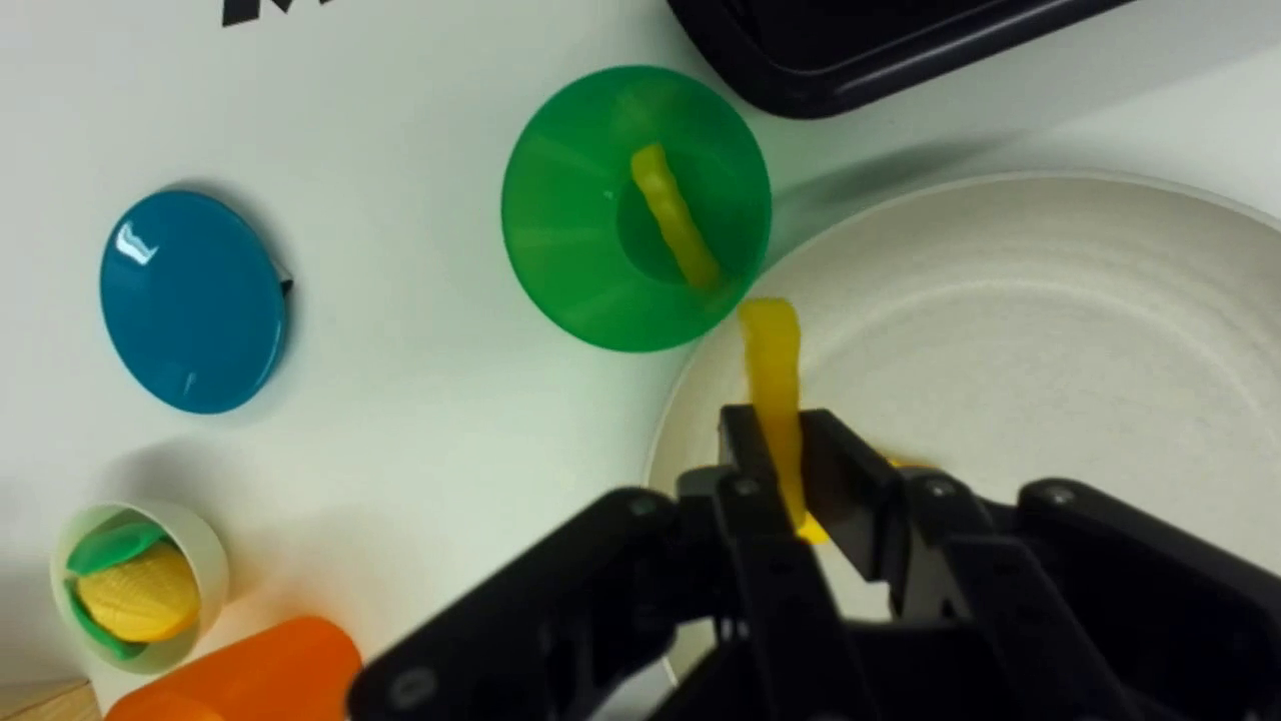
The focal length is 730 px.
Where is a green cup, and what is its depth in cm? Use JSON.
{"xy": [560, 219], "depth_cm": 24.6}
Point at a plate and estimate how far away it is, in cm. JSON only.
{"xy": [1050, 391], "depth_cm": 25.5}
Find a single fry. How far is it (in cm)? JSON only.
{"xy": [774, 349], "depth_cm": 16.8}
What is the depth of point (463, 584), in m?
0.329
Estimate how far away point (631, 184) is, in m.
0.277
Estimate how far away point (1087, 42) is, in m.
0.239
